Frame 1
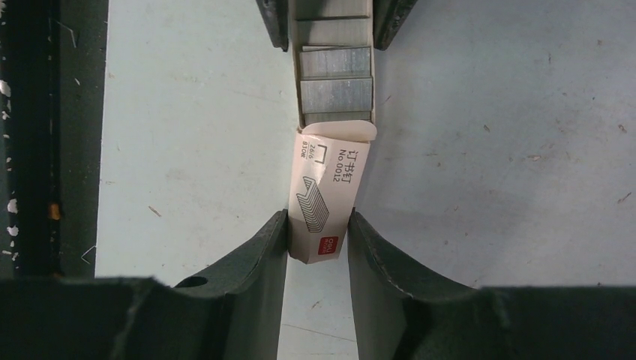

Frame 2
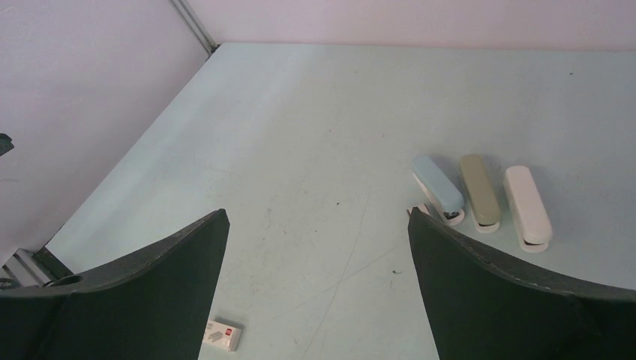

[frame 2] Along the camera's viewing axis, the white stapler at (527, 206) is 14.7 inches out.
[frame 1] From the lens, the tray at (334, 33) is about 4.5 inches away.
